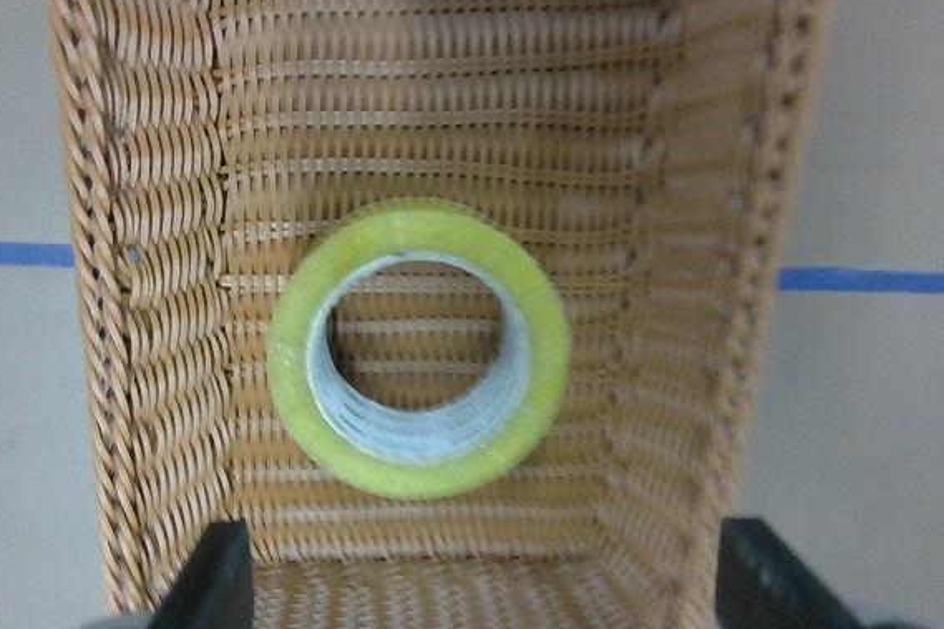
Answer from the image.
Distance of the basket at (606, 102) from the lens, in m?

0.306

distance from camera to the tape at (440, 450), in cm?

30.0

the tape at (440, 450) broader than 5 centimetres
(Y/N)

Y

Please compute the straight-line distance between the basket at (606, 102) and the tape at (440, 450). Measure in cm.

15.1

